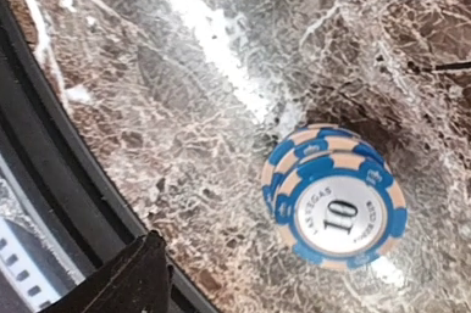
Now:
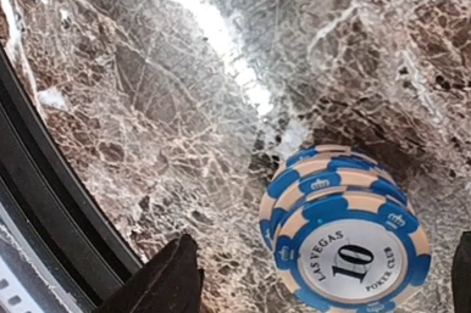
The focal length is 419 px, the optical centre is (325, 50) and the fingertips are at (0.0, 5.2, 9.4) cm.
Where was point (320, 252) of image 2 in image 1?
[313, 207]
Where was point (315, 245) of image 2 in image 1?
[308, 201]
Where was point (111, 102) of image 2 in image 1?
[132, 95]
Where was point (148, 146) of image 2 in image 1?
[165, 132]
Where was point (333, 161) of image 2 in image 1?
[322, 131]
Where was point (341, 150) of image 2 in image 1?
[329, 127]
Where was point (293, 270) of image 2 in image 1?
[290, 225]
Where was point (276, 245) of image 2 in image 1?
[275, 203]
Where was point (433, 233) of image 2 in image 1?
[414, 202]
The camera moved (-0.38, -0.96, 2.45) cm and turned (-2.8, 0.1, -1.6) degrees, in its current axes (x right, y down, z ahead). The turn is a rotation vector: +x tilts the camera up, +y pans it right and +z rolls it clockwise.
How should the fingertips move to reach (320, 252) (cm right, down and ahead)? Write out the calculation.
Same point in image 1: (313, 207)
Lens distortion: too large to triangulate
Depth by eye ≈ 9.5 cm
Right of the camera ≈ -0.1 cm
Down from the camera ≈ 5.0 cm
Offset = (right, down, depth) - fingertips = (-0.1, 5.0, 9.5) - (0.0, 5.2, 9.4) = (-0.1, -0.2, 0.1) cm
Between the fingers? yes
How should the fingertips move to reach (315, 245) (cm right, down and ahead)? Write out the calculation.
Same point in image 1: (308, 201)
Lens distortion: too large to triangulate
Depth by eye ≈ 9.5 cm
Right of the camera ≈ -0.3 cm
Down from the camera ≈ 4.8 cm
Offset = (right, down, depth) - fingertips = (-0.3, 4.8, 9.5) - (0.0, 5.2, 9.4) = (-0.3, -0.4, 0.1) cm
Between the fingers? yes
